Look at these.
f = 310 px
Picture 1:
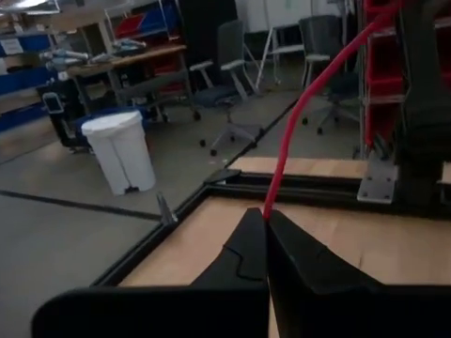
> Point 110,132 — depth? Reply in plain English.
Maybe 2.29 m.
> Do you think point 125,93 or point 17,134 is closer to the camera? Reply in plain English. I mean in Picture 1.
Point 125,93 is in front.
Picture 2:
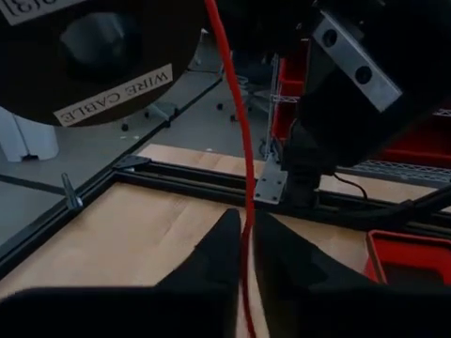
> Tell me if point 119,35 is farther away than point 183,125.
no
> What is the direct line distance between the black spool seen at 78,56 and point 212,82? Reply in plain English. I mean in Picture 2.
Estimated: 4.18 m.
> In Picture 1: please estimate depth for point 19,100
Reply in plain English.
Estimated at 4.97 m.
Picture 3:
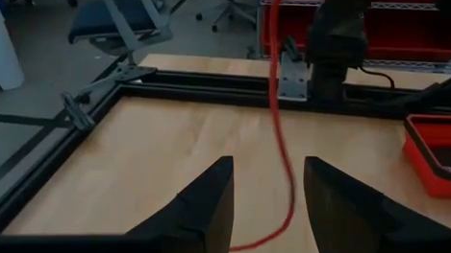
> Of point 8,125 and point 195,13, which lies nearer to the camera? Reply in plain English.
Looks like point 8,125.
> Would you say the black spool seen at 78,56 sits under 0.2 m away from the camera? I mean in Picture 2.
yes
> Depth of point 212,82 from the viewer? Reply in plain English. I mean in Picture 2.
Its depth is about 4.11 m.
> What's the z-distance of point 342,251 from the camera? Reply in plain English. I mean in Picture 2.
Roughly 0.46 m from the viewpoint.
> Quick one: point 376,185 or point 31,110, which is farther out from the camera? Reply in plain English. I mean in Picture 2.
That would be point 376,185.
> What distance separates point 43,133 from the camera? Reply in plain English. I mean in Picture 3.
It's 1.76 m away.
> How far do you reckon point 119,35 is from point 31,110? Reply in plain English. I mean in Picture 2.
Close to 0.04 m.
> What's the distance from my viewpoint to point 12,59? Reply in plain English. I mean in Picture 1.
Somewhere near 4.87 m.
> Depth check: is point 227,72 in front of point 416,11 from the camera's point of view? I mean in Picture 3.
yes
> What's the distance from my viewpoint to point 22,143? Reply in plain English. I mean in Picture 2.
2.21 m, roughly.
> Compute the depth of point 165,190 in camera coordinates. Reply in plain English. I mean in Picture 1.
Maybe 2.47 m.
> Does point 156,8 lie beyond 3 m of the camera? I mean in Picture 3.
no
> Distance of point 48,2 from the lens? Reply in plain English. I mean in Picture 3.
3.74 m or so.
